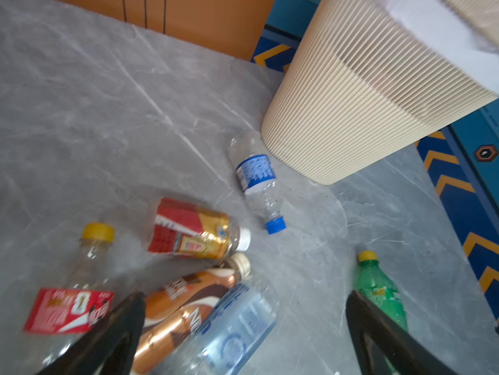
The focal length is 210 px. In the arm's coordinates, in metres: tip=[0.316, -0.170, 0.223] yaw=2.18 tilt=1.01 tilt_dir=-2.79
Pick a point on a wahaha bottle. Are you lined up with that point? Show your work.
Wahaha bottle: pixel (180, 306)
Where the gripper would land, going straight down: (189, 305)
Gap right in the picture ≈ -0.009 m
Gap up in the picture ≈ -0.001 m
Picture right, in the arm's axes = (cos(yaw), sin(yaw)) = (cos(2.18), sin(2.18)) = (-0.572, 0.820)
Picture up, in the arm's axes = (-sin(yaw), cos(yaw)) = (-0.820, -0.572)
Move = gap right × picture right + gap up × picture up = -0.009 × (-0.572, 0.820) + (-0.001) × (-0.820, -0.572) = (0.006, -0.007) m
Goal = tip + move = (0.316, -0.170) + (0.006, -0.007) = (0.322, -0.177) m
Distance to move = √(0.006² + (-0.007)²) = 0.009 m
Lined up (within 0.02 m)? 0.009 < 0.02, so yes
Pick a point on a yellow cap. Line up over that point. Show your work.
Yellow cap: pixel (99, 231)
Where the gripper would land, going straight down: (189, 305)
Gap right in the picture ≈ -0.101 m
Gap up in the picture ≈ 0.067 m
Picture right, in the arm's axes = (cos(yaw), sin(yaw)) = (cos(2.18), sin(2.18)) = (-0.572, 0.820)
Picture up, in the arm's axes = (-sin(yaw), cos(yaw)) = (-0.820, -0.572)
Move = gap right × picture right + gap up × picture up = -0.101 × (-0.572, 0.820) + 0.067 × (-0.820, -0.572) = (0.003, -0.121) m
Goal = tip + move = (0.316, -0.170) + (0.003, -0.121) = (0.319, -0.291) m
Distance to move = √(0.003² + (-0.121)²) = 0.121 m
Lined up to begin with (within 0.02 m)? 0.121 ≥ 0.02, so no
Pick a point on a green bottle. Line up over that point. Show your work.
Green bottle: pixel (375, 285)
Where the gripper would land, going straight down: (189, 305)
Gap right in the picture ≈ 0.290 m
Gap up in the picture ≈ 0.024 m
Picture right, in the arm's axes = (cos(yaw), sin(yaw)) = (cos(2.18), sin(2.18)) = (-0.572, 0.820)
Picture up, in the arm's axes = (-sin(yaw), cos(yaw)) = (-0.820, -0.572)
Move = gap right × picture right + gap up × picture up = 0.290 × (-0.572, 0.820) + 0.024 × (-0.820, -0.572) = (-0.186, 0.224) m
Goal = tip + move = (0.316, -0.170) + (-0.186, 0.224) = (0.130, 0.054) m
Distance to move = √((-0.186)² + 0.224²) = 0.291 m
Lined up to begin with (within 0.02 m)? 0.291 ≥ 0.02, so no
